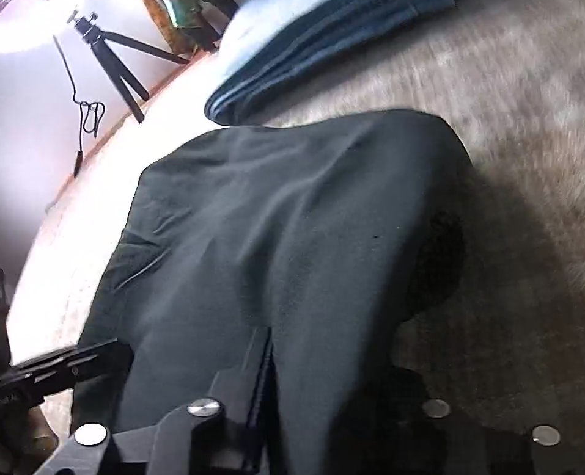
Estimate how far from the lens the small black tripod is. Tell me briefly. Not visible? Then just say unknown.
=> The camera sees the small black tripod at a depth of 20.2 inches.
how far away is the point at (x=97, y=274) from the camera in this shot
Tell me briefly.
=> From the lens, the point at (x=97, y=274) is about 14.7 inches away.
